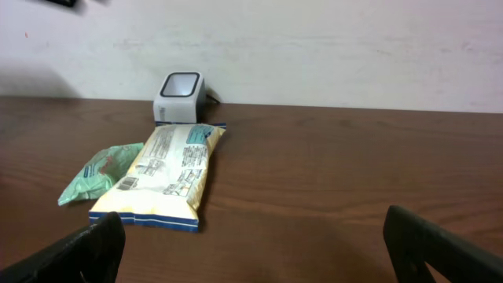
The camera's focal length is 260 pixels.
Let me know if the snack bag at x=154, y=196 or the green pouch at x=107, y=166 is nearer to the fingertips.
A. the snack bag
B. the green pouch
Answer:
A
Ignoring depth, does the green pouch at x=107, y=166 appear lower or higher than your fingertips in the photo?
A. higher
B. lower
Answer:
A
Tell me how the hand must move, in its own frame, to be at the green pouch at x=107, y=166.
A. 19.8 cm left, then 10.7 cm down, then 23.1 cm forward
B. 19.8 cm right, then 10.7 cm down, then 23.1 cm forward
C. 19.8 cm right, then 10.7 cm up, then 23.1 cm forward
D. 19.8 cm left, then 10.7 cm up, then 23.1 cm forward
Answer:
A
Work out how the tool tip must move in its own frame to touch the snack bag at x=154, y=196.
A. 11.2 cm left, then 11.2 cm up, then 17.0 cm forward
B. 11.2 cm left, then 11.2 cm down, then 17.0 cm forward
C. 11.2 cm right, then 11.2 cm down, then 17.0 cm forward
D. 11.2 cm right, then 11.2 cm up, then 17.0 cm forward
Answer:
B
